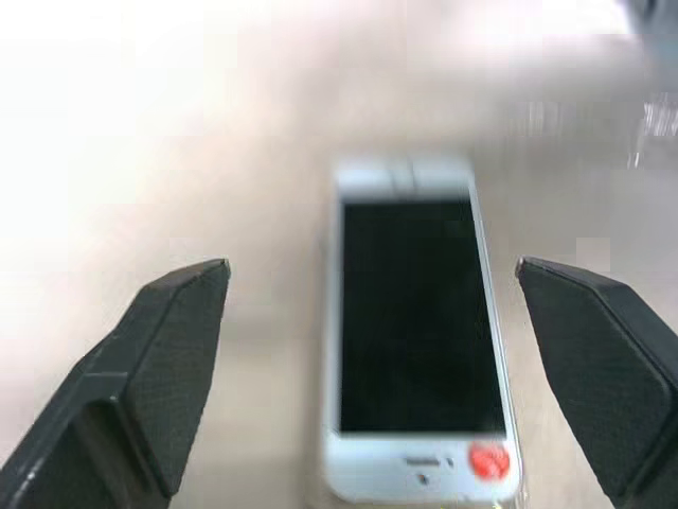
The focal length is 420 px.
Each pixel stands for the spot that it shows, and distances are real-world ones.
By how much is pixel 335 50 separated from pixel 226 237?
13.4cm

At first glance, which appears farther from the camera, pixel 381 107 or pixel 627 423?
pixel 381 107

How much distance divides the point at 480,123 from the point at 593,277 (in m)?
0.150

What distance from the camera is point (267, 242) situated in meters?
0.183

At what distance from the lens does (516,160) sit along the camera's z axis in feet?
0.644

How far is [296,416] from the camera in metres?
0.142

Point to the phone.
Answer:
[414, 329]

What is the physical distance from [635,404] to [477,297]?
0.288 ft

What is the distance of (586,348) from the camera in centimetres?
7.4

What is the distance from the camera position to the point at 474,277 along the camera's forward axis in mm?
154

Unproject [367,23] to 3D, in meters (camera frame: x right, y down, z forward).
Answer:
(0.017, -0.141, 0.252)

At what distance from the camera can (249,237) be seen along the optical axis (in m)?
0.186

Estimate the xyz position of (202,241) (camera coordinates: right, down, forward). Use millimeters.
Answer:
(-61, -7, 187)

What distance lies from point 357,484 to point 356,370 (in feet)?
0.110

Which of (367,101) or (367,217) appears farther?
(367,101)

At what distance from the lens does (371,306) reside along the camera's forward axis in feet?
0.492

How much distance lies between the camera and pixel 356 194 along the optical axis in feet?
0.586
